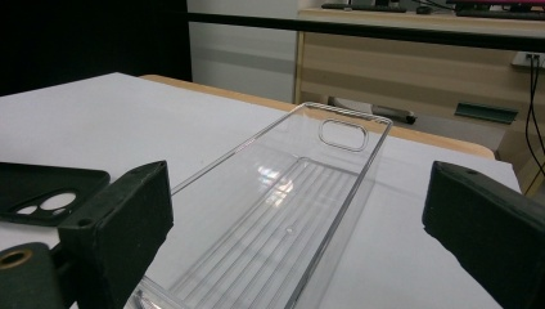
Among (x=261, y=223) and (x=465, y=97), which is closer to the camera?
(x=261, y=223)

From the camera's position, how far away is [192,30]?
1757 mm

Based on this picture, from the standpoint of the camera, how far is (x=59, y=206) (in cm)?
26.3

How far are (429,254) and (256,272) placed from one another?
142mm

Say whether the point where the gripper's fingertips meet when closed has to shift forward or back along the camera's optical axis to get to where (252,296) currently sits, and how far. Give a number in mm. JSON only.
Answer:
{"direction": "forward", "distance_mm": 77}

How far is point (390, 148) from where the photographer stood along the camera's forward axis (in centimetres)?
38.7

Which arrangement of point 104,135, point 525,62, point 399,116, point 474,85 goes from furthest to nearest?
1. point 399,116
2. point 474,85
3. point 525,62
4. point 104,135

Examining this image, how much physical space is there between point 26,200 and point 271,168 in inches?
9.48

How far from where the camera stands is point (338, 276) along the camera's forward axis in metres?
0.206

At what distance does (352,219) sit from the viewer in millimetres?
217

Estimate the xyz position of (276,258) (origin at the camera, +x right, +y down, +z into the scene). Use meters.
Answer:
(0.004, 0.081, 0.218)

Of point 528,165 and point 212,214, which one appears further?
point 528,165

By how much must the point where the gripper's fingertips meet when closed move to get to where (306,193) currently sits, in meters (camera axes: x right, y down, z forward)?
(0.027, 0.035, 0.179)

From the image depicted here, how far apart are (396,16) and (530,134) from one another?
757 millimetres

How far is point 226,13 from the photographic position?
5.081 ft

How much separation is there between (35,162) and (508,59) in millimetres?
1491

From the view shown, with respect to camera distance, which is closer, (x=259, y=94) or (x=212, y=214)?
(x=212, y=214)

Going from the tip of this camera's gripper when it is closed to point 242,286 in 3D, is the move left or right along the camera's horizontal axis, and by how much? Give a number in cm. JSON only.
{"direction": "left", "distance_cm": 3.0}

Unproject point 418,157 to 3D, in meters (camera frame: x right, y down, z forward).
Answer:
(0.194, 0.005, 0.368)

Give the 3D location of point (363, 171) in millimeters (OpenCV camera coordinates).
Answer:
(65, 13, 198)

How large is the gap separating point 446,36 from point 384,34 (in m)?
0.193

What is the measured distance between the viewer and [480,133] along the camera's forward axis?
1.885 meters

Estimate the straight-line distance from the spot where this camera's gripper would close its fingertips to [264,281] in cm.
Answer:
12.3

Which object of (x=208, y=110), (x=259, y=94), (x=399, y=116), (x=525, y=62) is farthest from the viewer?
(x=399, y=116)

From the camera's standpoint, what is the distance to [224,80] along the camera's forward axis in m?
1.819

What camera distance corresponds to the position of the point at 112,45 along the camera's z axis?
1284mm

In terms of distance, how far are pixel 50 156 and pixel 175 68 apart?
140.5 centimetres
